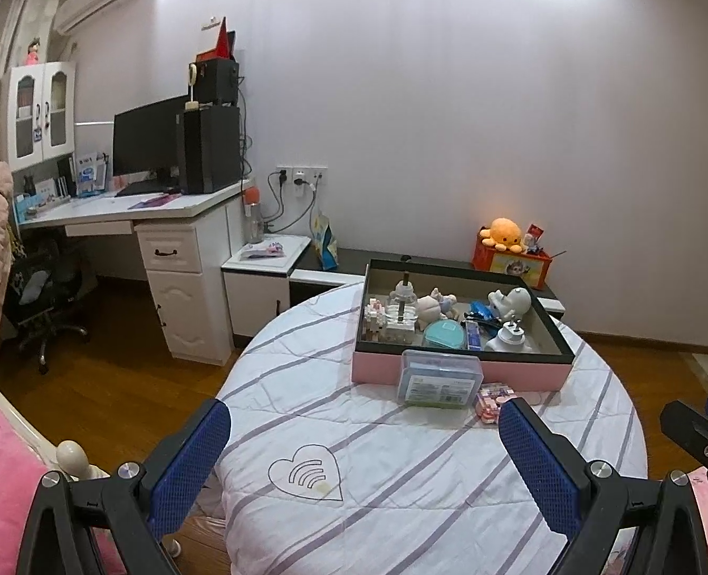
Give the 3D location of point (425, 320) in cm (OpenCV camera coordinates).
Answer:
(10.2, 4.7, 45.6)

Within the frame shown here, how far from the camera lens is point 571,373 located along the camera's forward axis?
37.8 cm

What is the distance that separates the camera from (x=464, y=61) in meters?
1.097

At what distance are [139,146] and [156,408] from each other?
124.5 cm

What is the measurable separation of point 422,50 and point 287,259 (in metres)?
1.089

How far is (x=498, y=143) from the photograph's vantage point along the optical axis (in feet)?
4.089

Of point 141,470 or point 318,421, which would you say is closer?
point 141,470

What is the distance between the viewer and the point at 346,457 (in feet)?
0.897

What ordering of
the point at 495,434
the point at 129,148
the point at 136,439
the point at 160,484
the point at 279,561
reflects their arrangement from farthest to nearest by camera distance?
the point at 129,148 > the point at 136,439 > the point at 495,434 > the point at 279,561 > the point at 160,484

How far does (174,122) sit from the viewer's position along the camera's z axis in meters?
1.200

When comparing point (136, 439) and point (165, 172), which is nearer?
point (136, 439)

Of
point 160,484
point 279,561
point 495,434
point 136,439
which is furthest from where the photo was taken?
point 136,439

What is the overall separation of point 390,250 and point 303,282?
0.492 meters

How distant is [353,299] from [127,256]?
198.2 cm

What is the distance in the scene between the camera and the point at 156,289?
1173 mm

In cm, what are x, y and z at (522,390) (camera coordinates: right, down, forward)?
(21.2, 12.8, 35.5)

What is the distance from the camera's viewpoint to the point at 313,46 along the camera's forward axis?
1.142 m

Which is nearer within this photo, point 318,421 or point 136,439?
point 318,421

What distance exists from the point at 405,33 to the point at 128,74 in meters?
1.519

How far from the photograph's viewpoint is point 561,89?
105.9 cm

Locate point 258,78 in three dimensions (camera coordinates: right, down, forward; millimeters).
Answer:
(-440, -968, 1230)

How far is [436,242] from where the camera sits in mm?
1505

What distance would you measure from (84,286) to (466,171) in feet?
8.188
